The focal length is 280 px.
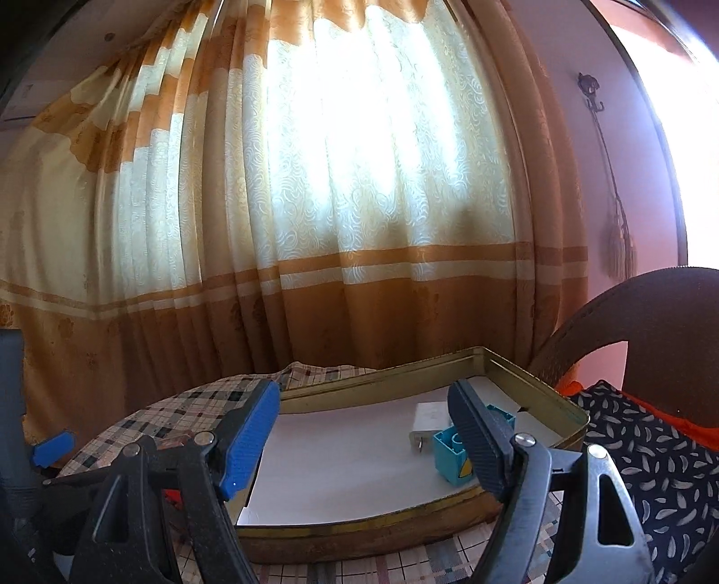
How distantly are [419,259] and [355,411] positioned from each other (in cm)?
30.2

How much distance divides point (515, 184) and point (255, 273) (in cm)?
62.3

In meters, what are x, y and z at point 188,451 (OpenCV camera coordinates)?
(-0.052, 0.042, 0.062)

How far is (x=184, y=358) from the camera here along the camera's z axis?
33.20 inches

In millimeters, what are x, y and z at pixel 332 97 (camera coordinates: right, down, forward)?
(-68, -487, 494)

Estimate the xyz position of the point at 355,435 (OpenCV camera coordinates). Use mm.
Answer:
(-7, 134, 275)

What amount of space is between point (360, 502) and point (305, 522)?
0.154 ft

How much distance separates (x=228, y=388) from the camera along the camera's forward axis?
16.24 inches

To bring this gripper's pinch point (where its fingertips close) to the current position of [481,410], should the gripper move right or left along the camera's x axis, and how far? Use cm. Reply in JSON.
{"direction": "right", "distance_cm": 4.1}

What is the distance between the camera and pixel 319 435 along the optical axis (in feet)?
0.92

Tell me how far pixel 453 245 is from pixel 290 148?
43.5 centimetres

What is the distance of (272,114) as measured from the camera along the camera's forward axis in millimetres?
543

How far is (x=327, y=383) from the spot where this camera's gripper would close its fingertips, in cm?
19.9

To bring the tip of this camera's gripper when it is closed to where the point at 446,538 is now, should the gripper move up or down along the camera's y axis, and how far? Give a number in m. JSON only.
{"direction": "down", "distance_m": 0.124}

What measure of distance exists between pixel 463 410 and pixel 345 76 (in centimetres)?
70.4

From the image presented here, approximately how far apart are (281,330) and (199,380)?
44.1cm

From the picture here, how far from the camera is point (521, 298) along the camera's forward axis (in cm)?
43.6

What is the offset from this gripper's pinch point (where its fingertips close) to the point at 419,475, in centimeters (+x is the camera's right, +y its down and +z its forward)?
(4.8, 10.5, 7.3)

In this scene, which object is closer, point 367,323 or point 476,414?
point 476,414

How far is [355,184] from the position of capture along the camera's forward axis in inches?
20.88

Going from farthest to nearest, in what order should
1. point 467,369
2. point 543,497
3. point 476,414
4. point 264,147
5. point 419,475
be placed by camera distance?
point 264,147, point 467,369, point 419,475, point 476,414, point 543,497

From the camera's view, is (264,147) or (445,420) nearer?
(445,420)

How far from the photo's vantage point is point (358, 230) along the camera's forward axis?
537mm

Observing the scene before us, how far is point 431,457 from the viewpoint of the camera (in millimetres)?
220

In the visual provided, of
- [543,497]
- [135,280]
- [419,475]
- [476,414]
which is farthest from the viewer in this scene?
[135,280]

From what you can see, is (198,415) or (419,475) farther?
(198,415)

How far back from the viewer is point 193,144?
61.8 cm
